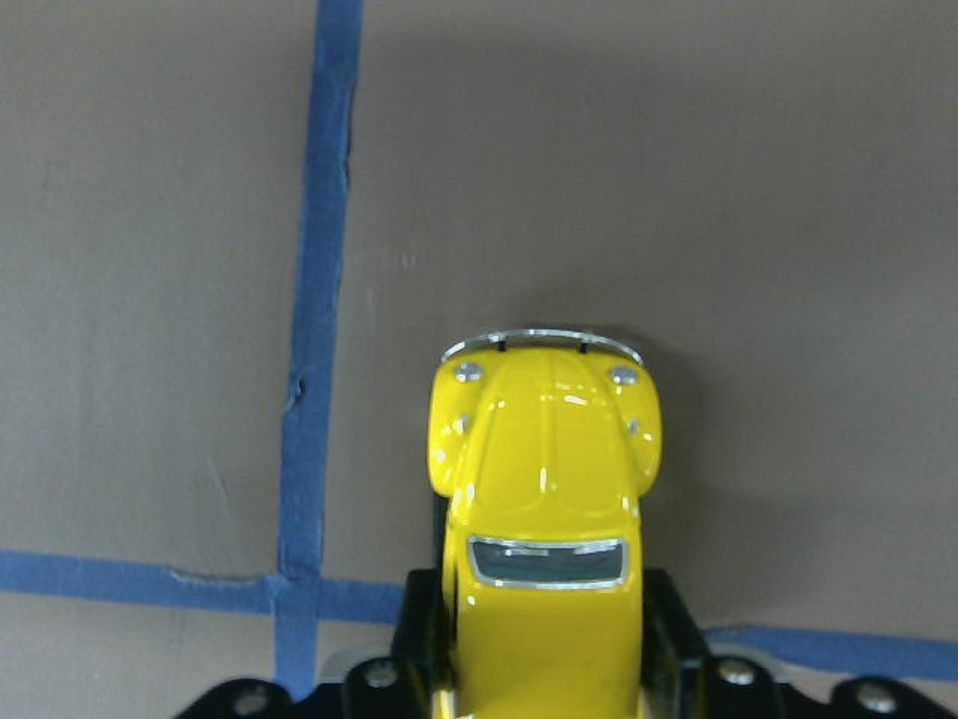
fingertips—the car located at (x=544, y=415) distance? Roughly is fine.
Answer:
About 5 cm
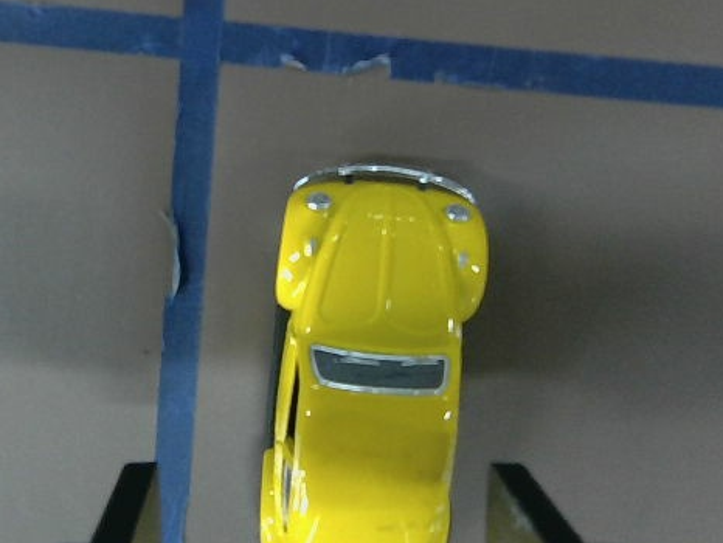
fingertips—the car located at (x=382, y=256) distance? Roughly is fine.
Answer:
About 5 cm
